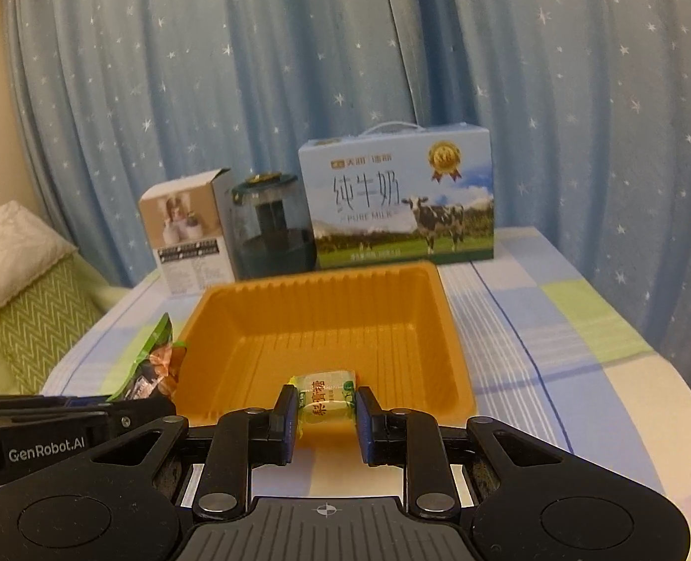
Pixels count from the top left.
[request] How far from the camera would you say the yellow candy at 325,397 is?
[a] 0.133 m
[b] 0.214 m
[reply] a
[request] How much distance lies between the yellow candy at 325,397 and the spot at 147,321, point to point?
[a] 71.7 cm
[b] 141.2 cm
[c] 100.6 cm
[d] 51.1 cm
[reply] d
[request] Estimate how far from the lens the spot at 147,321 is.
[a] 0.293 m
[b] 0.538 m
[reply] b
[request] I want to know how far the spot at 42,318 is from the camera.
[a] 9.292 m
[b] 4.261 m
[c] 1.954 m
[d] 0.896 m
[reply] d
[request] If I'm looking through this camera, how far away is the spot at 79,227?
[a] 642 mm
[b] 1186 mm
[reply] b
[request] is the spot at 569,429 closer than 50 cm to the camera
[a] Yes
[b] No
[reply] a
